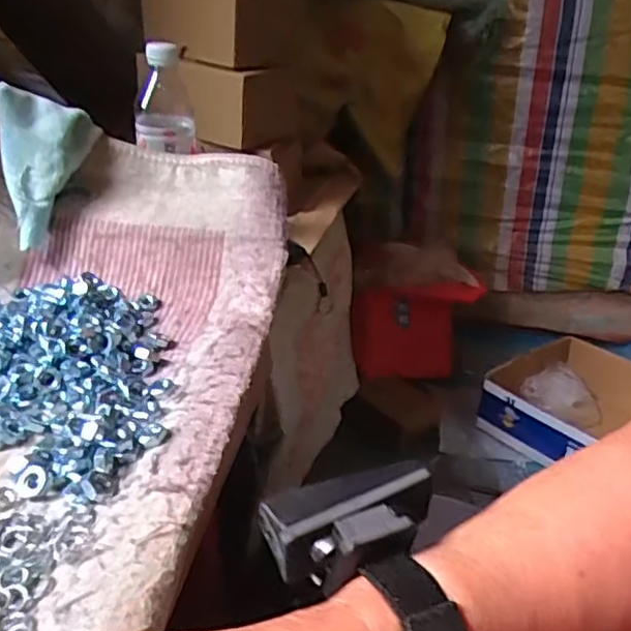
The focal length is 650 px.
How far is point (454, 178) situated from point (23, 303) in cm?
102.1

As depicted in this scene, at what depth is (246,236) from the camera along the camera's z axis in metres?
0.575

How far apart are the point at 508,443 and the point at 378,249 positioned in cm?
46.5

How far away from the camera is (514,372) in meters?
1.314

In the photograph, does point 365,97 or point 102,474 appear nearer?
point 102,474

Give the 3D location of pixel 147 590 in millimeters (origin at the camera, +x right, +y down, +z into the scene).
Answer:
(-77, 127, 298)

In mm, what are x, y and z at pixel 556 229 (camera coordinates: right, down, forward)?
(520, -186, 1387)

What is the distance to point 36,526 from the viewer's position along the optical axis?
0.337m

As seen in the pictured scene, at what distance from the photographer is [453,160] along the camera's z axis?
135.9cm

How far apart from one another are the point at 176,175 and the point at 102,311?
17.0 cm

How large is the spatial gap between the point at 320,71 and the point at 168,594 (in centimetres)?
88.4

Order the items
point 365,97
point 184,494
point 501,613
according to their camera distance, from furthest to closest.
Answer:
point 365,97 → point 184,494 → point 501,613

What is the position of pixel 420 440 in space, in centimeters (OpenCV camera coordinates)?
(19.8, 23.5, 120.5)

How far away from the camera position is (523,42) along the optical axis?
124.1 centimetres

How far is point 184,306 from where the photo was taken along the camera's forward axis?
1.805ft

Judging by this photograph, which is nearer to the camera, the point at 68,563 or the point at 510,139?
the point at 68,563

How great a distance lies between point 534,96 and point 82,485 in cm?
119.5

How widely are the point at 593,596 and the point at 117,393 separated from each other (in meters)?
0.307

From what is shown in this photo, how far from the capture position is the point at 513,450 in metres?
1.189

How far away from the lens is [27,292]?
0.551 meters

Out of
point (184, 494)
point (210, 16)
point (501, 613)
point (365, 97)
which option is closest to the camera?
point (501, 613)

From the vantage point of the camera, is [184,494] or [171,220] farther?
[171,220]

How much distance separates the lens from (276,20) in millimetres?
853
